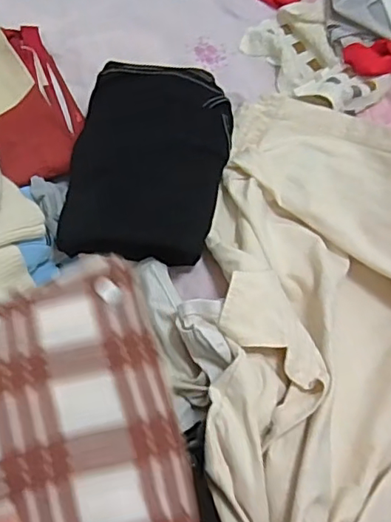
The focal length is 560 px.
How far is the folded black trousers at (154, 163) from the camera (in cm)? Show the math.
Edges: (171, 67), (132, 261)
Real size ≈ 23.6 cm
Apparent size = √((171 − 132)² + (261 − 67)²) = 198 px
Depth = focal length × real size / apparent size = 560 × 23.6 / 198 = 66.7 cm
